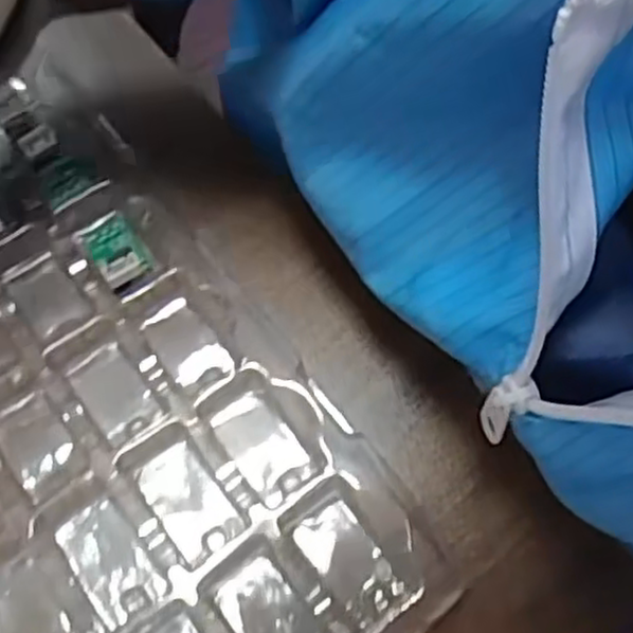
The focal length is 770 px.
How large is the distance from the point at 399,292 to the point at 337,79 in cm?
6.7

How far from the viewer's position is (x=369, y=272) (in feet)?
0.807

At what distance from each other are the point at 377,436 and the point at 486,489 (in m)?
0.040

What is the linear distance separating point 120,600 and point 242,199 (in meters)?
0.151

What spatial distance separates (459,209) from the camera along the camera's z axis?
0.725 ft

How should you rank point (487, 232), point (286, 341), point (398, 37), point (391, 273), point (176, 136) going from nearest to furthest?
point (398, 37) → point (487, 232) → point (391, 273) → point (286, 341) → point (176, 136)

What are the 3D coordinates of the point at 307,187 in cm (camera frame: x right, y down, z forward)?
(-0.3, -4.2, 25.1)

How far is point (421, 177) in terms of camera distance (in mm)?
226

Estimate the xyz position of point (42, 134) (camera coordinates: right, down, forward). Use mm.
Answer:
(-105, -70, 294)

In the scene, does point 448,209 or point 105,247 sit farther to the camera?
point 105,247

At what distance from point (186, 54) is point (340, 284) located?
0.403 ft

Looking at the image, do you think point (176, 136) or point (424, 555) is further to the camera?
point (176, 136)

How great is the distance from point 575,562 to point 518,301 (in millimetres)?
98

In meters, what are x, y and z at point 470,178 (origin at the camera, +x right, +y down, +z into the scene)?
(0.043, -0.038, 0.216)

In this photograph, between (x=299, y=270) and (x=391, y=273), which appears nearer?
(x=391, y=273)

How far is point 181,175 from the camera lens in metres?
0.302

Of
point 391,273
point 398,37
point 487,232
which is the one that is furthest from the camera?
point 391,273

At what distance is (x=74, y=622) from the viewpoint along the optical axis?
0.233m

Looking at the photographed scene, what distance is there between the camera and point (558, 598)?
0.245 meters

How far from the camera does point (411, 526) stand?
0.251 meters

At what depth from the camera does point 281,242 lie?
292 mm

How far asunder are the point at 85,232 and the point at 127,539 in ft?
0.375

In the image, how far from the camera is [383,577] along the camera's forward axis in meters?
0.240
